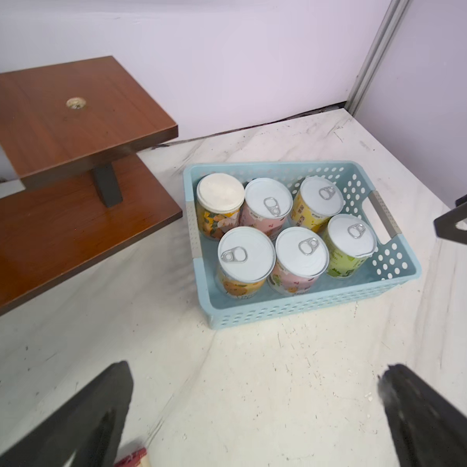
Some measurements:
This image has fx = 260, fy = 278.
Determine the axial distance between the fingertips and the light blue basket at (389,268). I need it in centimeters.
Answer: Looks like 26.7 centimeters.
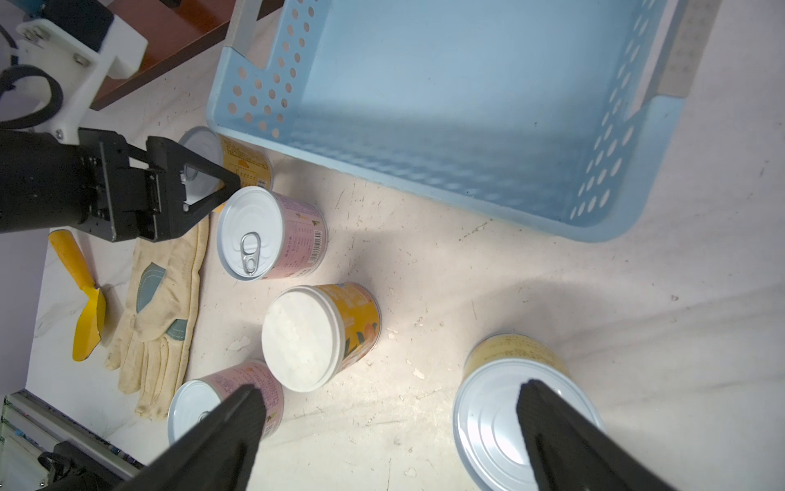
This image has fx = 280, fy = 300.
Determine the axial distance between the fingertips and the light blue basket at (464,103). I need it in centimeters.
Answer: Looks like 19.4 centimeters.
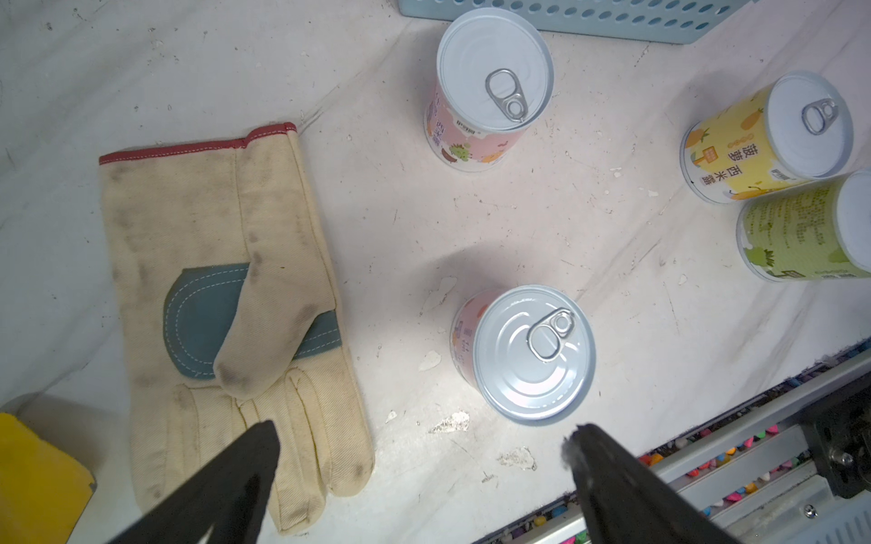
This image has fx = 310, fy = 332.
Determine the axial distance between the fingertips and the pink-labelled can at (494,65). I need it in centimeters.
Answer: Looks like 16.0 centimeters.
